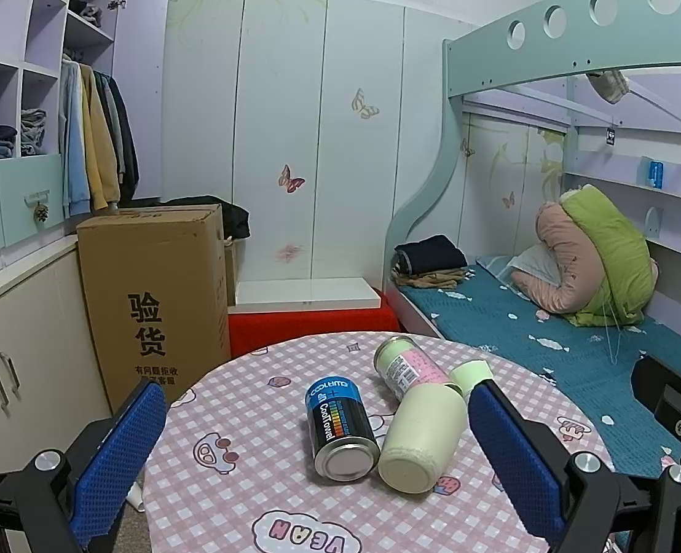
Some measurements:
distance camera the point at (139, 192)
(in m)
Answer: The depth is 1.57 m.
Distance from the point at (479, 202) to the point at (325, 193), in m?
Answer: About 0.87 m, straight-line.
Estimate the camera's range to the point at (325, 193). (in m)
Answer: 1.85 m or so.
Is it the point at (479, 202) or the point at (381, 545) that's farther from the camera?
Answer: The point at (479, 202), by depth.
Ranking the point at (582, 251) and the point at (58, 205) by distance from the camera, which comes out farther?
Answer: I think the point at (582, 251).
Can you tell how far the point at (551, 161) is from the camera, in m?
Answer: Close to 2.02 m.
